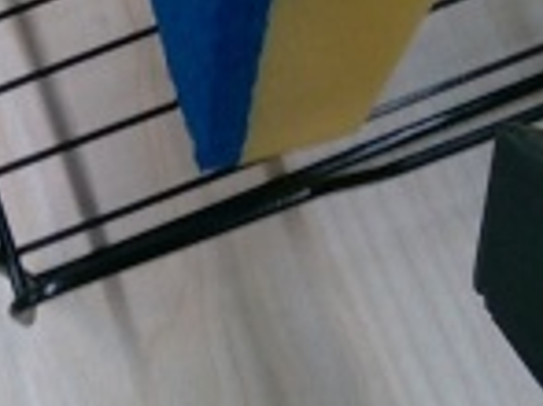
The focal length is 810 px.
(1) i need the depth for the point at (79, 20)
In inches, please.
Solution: 8.2 in.
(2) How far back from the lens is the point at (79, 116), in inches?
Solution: 8.0 in.
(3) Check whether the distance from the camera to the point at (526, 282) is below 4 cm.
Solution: Nope.
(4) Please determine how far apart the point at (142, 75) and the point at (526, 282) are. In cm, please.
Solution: 13.1 cm.
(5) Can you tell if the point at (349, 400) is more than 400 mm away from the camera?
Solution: Nope.
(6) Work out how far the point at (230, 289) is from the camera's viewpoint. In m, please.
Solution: 0.194 m.
